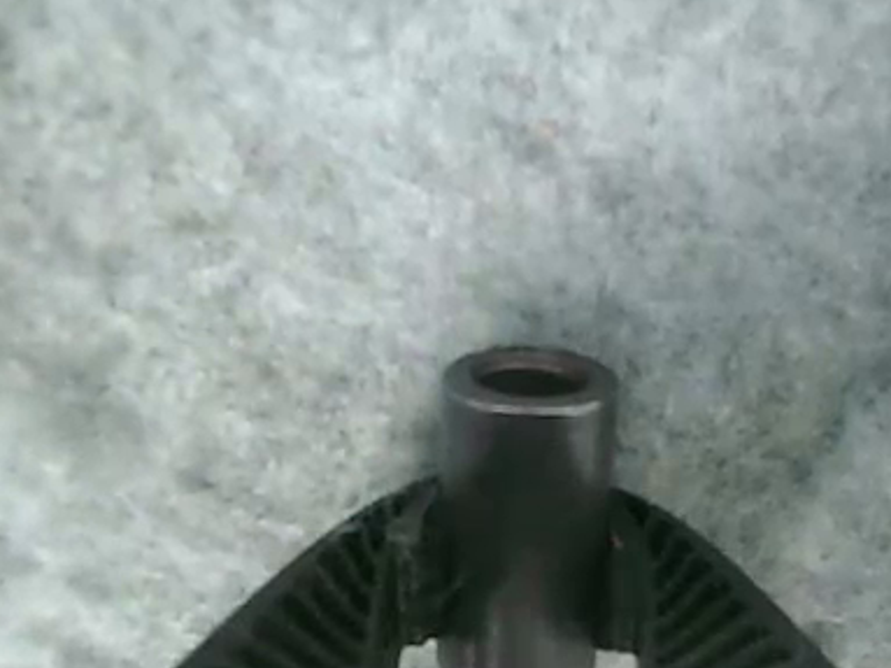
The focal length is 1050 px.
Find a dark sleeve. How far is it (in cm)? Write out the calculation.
Location: (529, 475)
Opposite edges: (449, 524), (607, 525)
Span in pixels = √((607 − 449)² + (525 − 524)²) = 158 px
True span ≈ 1.6 cm
Distance from the camera = focal length × true span / span in pixels = 1050 × 1.6 / 158 = 10.6 cm
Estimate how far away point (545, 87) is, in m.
0.107
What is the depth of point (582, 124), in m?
0.108
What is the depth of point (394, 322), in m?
0.114
